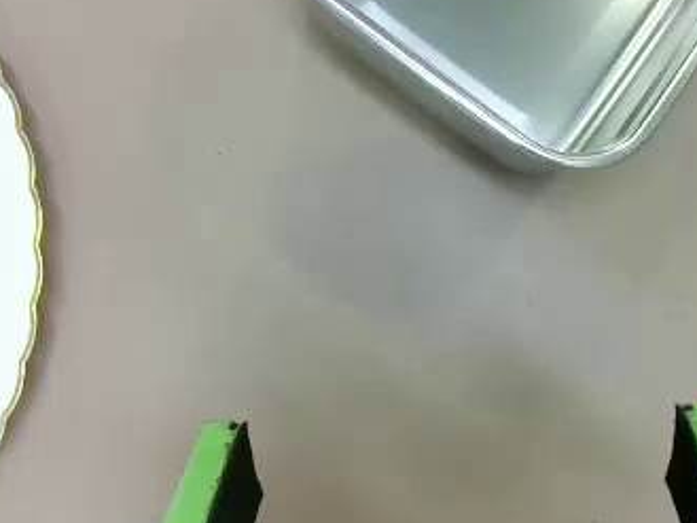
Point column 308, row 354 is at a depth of 233 mm.
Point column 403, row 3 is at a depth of 244 mm.
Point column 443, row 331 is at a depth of 230 mm.
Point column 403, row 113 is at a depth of 240 mm.
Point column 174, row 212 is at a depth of 234 mm.
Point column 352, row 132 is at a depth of 240 mm.
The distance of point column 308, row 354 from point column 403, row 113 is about 81 mm.
